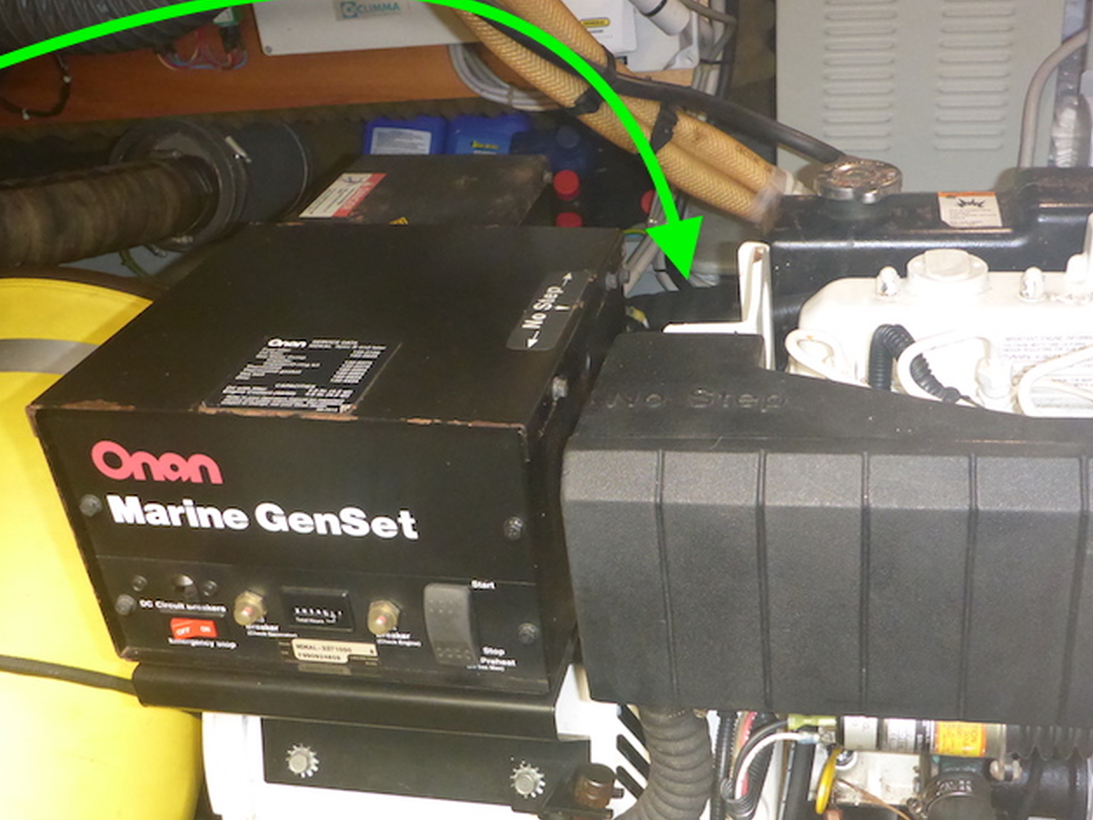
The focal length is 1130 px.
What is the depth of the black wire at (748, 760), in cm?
67.2
